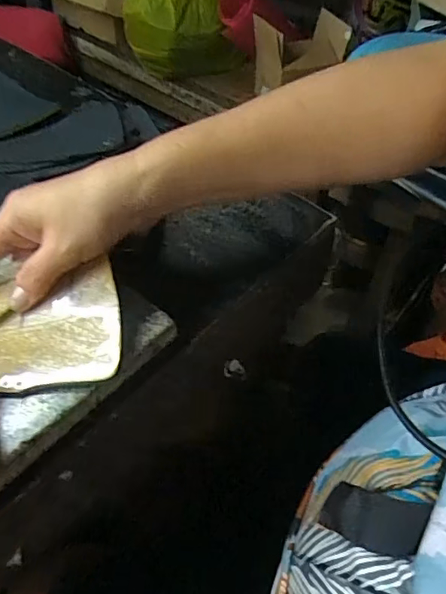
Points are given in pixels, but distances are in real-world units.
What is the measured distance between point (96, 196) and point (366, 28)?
187.3 centimetres

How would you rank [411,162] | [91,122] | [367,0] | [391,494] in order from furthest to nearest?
[367,0], [91,122], [411,162], [391,494]

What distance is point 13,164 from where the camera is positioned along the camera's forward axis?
1.518 ft

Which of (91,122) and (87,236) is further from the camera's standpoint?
(91,122)

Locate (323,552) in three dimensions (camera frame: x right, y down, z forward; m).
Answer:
(0.064, 0.164, 0.321)

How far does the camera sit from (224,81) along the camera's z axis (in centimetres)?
117.5

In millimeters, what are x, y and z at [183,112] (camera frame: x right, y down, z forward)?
(-97, -463, 1240)

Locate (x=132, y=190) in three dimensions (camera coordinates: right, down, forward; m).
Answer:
(-0.054, -0.065, 0.301)

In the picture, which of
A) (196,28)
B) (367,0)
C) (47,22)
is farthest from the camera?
(367,0)

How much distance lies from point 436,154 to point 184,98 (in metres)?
0.993

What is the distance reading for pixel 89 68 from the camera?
1407 mm

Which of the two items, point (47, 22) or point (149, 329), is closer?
point (149, 329)

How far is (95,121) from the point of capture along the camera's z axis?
495mm

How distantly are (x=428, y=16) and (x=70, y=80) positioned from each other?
0.661 metres

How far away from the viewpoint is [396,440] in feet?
1.095

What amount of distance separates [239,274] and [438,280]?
696 millimetres

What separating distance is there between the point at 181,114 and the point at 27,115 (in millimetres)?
780

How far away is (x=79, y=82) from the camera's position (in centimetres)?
59.1

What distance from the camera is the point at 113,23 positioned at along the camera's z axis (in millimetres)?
1227

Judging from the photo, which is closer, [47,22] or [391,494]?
[391,494]

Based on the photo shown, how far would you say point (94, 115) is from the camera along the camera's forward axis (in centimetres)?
50.7

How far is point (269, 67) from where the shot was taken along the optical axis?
1.058 metres

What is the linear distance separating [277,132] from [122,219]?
111 millimetres
